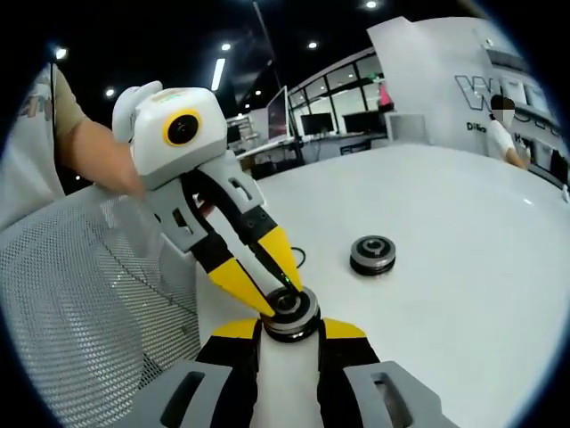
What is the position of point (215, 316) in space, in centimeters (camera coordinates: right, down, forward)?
(-6.4, 7.9, 14.5)

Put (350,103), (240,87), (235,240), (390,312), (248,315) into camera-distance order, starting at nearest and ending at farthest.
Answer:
(390,312)
(248,315)
(235,240)
(240,87)
(350,103)

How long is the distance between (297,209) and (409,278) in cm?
21.6

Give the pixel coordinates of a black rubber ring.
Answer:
[292, 325]

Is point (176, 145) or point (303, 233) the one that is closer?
point (176, 145)

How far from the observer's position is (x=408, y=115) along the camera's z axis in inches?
47.98

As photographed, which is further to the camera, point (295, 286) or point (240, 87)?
point (240, 87)

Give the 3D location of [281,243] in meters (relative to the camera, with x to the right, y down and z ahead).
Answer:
(-0.004, 0.012, 0.130)

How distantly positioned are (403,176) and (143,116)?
18.27 inches

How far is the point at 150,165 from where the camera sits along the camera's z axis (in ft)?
0.268

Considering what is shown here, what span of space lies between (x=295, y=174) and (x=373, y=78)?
129.47 inches

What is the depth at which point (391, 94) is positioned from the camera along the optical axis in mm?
1691

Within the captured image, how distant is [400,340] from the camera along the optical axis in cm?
8.9

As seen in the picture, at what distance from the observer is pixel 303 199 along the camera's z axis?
0.361m

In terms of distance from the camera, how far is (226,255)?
4.51 inches

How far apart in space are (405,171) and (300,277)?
41.9 cm

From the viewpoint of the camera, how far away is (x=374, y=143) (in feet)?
6.195

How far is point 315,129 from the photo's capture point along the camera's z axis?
7.793 ft
